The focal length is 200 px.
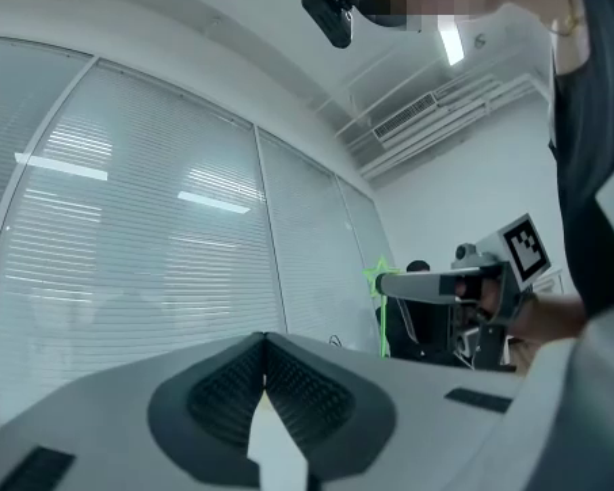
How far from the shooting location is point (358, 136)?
304.5 centimetres

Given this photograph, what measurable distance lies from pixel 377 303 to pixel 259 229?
1369 millimetres

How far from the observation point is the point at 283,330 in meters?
0.913

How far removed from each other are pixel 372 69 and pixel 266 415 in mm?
3187

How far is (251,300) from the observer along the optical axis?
84.6 centimetres

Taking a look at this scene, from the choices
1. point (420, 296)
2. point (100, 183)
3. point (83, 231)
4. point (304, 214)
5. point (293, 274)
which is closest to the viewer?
point (420, 296)

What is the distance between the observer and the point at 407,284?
0.193 metres

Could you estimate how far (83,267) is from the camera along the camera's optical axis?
0.384 m

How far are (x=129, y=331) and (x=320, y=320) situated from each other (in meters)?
0.934

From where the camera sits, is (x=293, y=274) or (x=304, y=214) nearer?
(x=293, y=274)

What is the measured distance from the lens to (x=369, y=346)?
4.967 ft

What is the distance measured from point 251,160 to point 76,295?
3.605 feet

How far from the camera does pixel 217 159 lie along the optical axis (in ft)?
3.106

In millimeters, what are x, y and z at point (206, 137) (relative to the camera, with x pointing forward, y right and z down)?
(932, -529, -594)

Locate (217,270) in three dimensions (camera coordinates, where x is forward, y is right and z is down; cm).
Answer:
(76.5, -35.5, 10.6)

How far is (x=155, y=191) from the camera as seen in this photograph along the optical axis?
0.638 meters

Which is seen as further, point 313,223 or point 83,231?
point 313,223
